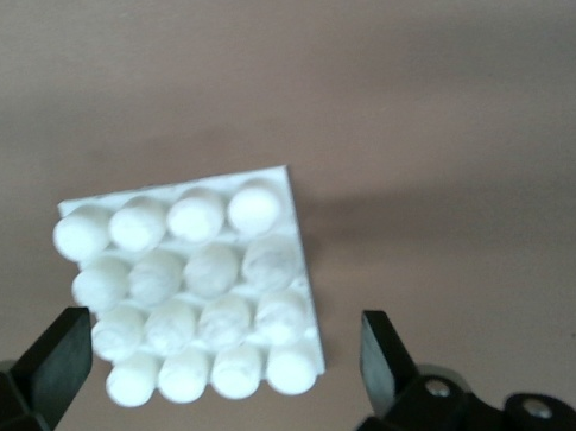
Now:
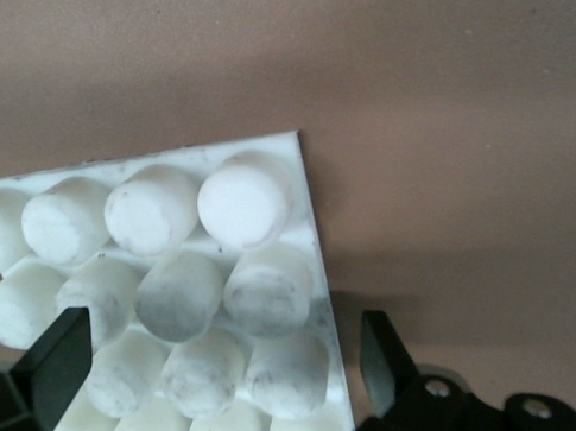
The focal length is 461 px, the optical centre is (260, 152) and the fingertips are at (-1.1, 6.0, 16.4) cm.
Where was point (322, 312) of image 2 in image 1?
[302, 277]
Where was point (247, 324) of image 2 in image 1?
[257, 284]
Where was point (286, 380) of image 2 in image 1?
[281, 319]
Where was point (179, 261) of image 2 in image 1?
[211, 249]
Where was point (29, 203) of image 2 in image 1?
[116, 213]
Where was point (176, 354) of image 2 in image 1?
[210, 308]
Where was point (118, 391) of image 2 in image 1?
[169, 336]
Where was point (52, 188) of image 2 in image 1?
[127, 203]
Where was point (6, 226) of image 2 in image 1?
[98, 229]
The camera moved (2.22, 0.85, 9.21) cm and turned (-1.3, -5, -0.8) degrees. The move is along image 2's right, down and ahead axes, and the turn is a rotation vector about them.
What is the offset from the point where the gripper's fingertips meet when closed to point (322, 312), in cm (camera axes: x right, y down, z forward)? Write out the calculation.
Match in image 1: (302, 277)
Lens distortion: small
Without the rotation = (302, 277) rotated by (1.3, 5, 0.8) degrees = (341, 268)
Disparity in y = 268 - 312 = -44 px
Pixels from centre = 268 - 152 = 116 px
Depth = (focal length × move down - pixels from centre × move ahead) / disparity = (461 × 0.85 - 116 × 9.21) / (-44) = (391.85 - 1068.36) / (-44) = -676.51 / (-44) = 15.4 cm
Right of the camera = (x - centre x) × depth / focal length = (322 - 260) × 15.4 / 461 = 2.1 cm
Down from the camera = (y - centre y) × depth / focal length = (312 - 152) × 15.4 / 461 = 5.3 cm
Offset = (right, down, depth) - fingertips = (2.1, 5.3, 15.4) - (-1.1, 6.0, 16.4) = (3.2, -0.7, -1.0) cm
Is that point where the fingertips would close? maybe
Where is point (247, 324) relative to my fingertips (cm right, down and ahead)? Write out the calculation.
Match in image 1: (257, 284)
Lens distortion: small
Without the rotation = (257, 284) rotated by (1.3, 5, 0.8) degrees = (295, 273)
Disparity in y = 273 - 324 = -51 px
Pixels from centre = 273 - 152 = 121 px
Depth = (focal length × move down - pixels from centre × move ahead) / disparity = (461 × 0.85 - 121 × 9.21) / (-51) = (391.85 - 1114.41) / (-51) = -722.56 / (-51) = 14.2 cm
Right of the camera = (x - centre x) × depth / focal length = (247 - 260) × 14.2 / 461 = -0.4 cm
Down from the camera = (y - centre y) × depth / focal length = (324 - 152) × 14.2 / 461 = 5.3 cm
Offset = (right, down, depth) - fingertips = (-0.4, 5.3, 14.2) - (-1.1, 6.0, 16.4) = (0.7, -0.7, -2.2) cm
Is that point where the fingertips would close? yes
